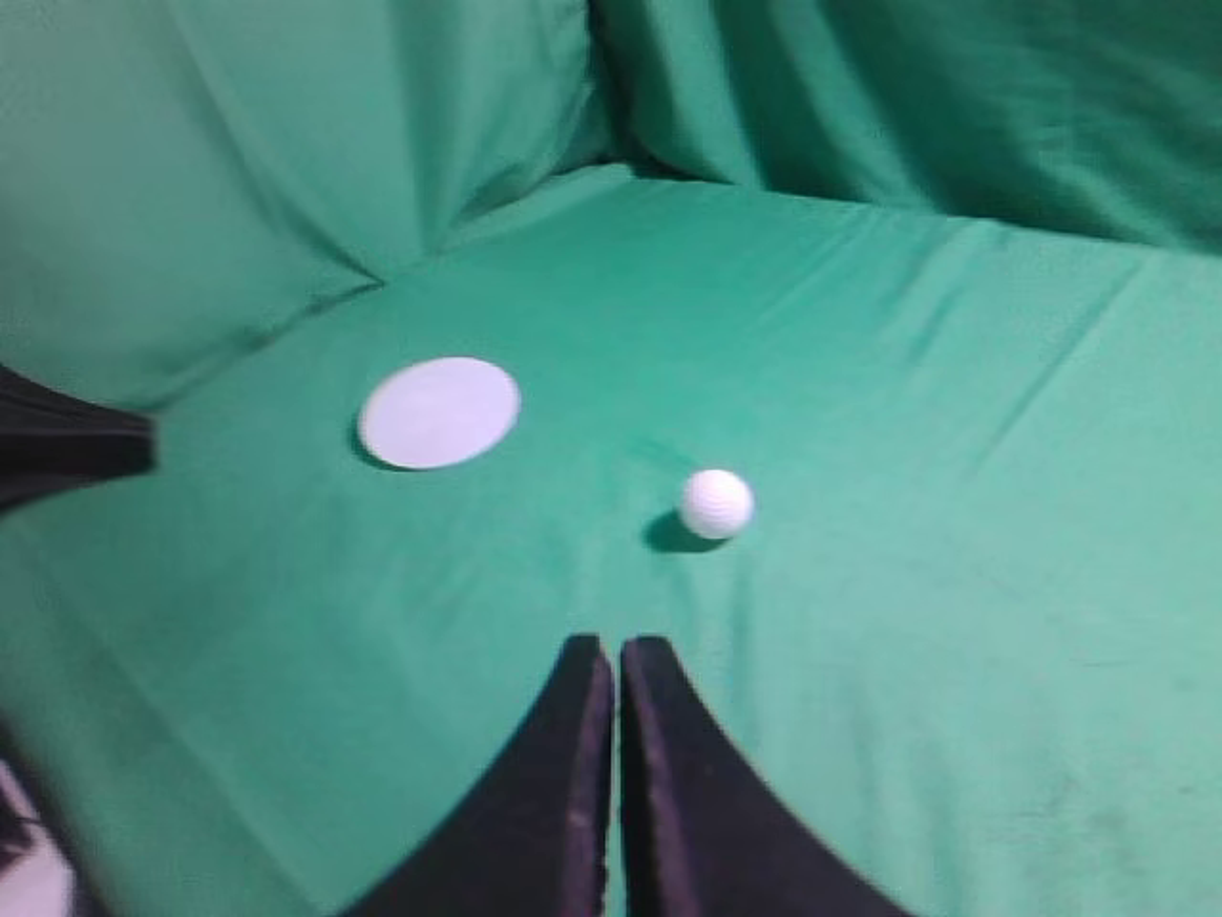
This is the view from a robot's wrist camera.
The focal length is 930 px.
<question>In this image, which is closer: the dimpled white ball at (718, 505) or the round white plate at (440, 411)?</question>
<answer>dimpled white ball</answer>
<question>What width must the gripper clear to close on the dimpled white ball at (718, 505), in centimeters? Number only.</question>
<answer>4.1</answer>
